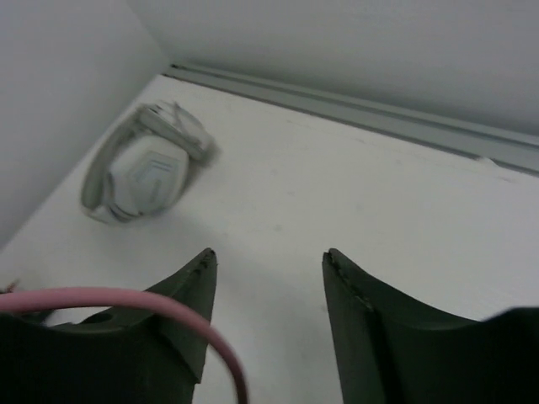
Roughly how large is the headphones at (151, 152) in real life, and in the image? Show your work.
Actual span ≈ 18.3 cm
Edge pixels: (107, 222), (180, 107)
Span in the image = √((180 - 107)² + (222 - 107)²) = 136 px
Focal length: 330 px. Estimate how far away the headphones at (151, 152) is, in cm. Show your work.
Distance = focal length × actual span / span in the image = 330 × 18.3 / 136 = 44.4 cm
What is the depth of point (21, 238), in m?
0.59
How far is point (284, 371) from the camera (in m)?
0.30
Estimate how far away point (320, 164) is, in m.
0.41
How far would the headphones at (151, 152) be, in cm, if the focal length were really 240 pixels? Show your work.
Distance = focal length × actual span / span in the image = 240 × 18.3 / 136 = 32.3 cm
